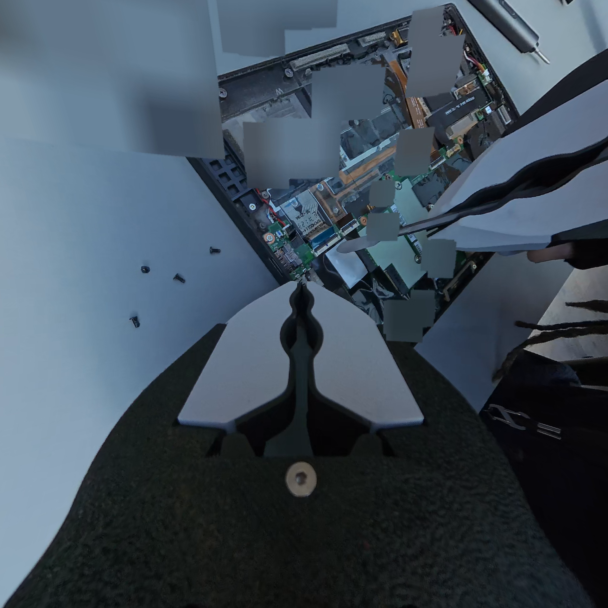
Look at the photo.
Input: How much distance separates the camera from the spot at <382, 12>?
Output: Roughly 224 millimetres from the viewpoint.
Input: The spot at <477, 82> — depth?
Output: Approximately 255 millimetres.
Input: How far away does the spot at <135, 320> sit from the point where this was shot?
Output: It's about 129 millimetres away.
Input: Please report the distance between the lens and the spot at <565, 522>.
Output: I'd estimate 166 millimetres.
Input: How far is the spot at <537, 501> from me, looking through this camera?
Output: The spot at <537, 501> sits about 179 millimetres away.
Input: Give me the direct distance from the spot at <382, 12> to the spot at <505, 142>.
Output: 197 millimetres or so.
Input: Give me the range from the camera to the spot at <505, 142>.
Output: It's about 134 millimetres away.
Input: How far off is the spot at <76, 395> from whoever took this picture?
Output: 118 millimetres or so.
